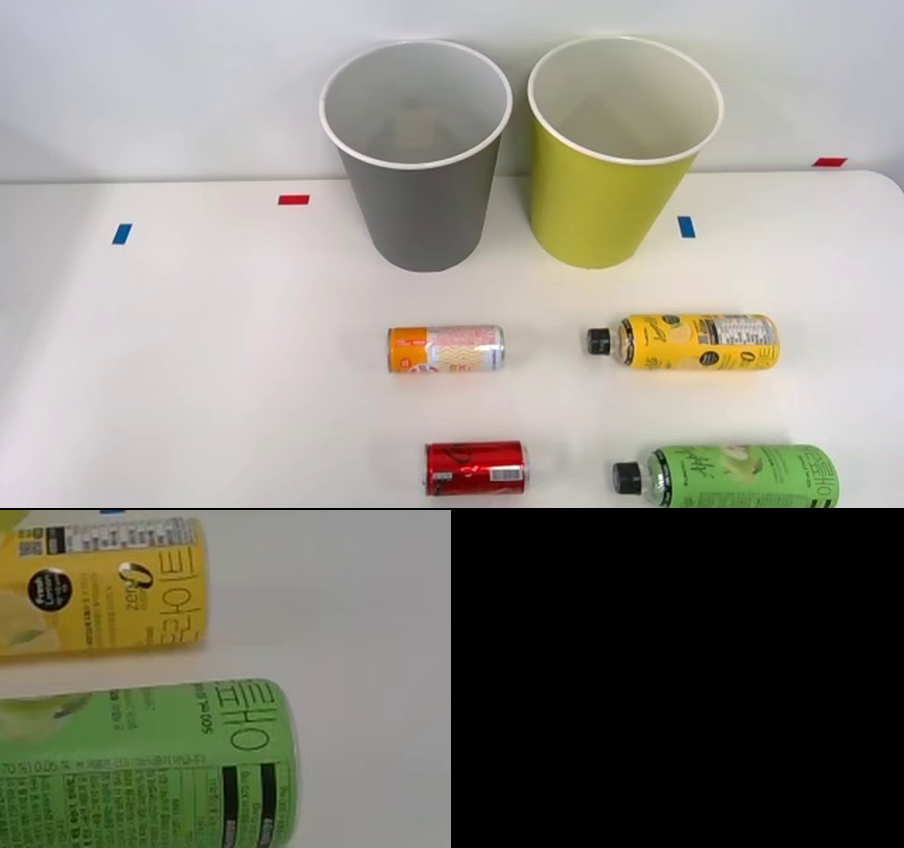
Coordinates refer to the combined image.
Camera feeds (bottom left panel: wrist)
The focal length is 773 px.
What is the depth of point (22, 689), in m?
0.389
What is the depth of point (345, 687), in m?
0.377
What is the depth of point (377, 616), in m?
0.428
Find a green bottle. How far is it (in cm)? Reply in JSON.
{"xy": [57, 780], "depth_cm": 25.4}
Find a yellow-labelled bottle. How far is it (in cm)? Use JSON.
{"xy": [36, 595], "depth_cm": 37.1}
